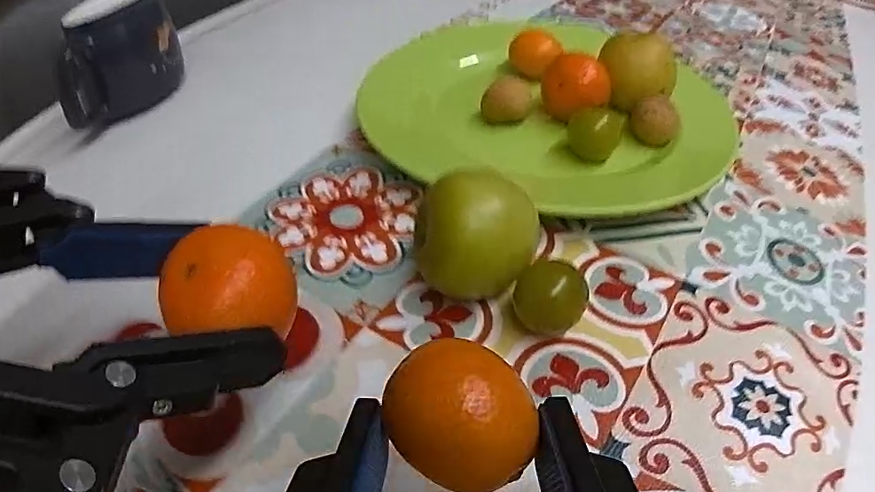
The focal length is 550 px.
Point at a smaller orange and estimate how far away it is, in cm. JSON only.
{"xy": [460, 413], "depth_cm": 10.3}
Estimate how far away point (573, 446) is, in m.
0.098
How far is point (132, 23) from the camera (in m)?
0.297
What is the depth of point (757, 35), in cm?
44.5
